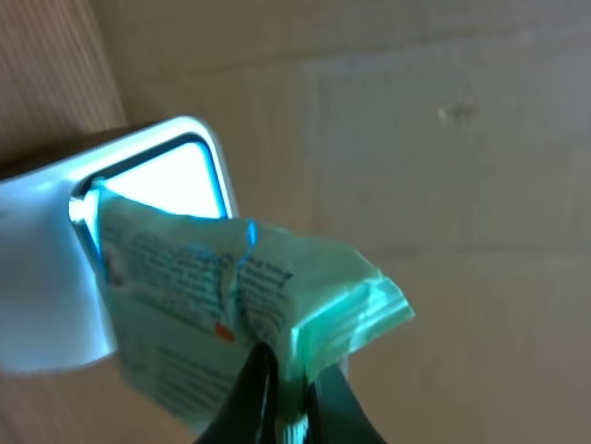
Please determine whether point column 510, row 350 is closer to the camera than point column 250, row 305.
Nope
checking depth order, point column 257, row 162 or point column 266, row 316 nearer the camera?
point column 266, row 316
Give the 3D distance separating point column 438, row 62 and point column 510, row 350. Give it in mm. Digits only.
221
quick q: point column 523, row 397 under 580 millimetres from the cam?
Yep
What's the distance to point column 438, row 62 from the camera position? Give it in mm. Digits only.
241
